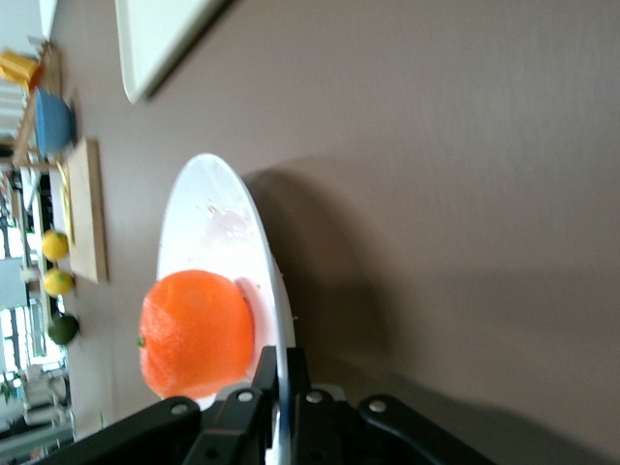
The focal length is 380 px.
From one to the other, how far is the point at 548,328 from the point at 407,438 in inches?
2.21

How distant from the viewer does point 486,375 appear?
0.130m

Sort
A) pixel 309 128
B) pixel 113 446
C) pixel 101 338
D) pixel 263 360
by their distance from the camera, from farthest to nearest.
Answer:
1. pixel 101 338
2. pixel 309 128
3. pixel 263 360
4. pixel 113 446

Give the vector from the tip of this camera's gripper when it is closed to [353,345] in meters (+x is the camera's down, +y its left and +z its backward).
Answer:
(-0.006, -0.030, -0.016)

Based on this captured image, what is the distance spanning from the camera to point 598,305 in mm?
104

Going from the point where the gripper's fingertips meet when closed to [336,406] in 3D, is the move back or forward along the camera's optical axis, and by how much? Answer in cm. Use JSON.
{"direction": "back", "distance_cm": 4.5}

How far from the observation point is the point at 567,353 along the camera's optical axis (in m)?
0.110

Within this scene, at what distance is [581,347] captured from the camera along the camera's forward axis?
0.352 feet

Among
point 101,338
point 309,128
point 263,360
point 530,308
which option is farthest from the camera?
point 101,338

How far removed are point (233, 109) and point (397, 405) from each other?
0.691ft

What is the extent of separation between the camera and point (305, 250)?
20.4 centimetres

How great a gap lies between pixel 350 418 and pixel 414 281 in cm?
6.0

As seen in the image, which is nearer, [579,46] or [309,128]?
[579,46]

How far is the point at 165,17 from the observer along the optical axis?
1.088ft

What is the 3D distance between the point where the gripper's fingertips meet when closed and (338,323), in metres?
0.036

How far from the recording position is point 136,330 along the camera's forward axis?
507 millimetres

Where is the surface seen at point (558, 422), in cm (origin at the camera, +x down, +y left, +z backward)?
(5.8, -7.5, -11.4)

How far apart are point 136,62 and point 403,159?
375mm

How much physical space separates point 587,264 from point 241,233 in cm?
17.1

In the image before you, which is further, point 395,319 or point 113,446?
point 395,319

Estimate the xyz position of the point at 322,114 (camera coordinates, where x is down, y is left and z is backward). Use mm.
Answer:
(-59, -5, -186)

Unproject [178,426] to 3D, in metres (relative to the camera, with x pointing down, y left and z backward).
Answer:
(0.054, 0.038, -0.105)

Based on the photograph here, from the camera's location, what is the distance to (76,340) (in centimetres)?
107.5

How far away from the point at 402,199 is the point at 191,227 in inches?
6.11

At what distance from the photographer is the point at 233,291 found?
216mm

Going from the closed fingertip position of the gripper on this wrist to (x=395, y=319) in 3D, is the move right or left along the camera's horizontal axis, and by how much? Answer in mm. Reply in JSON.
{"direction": "right", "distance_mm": 46}

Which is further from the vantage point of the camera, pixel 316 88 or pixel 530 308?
pixel 316 88
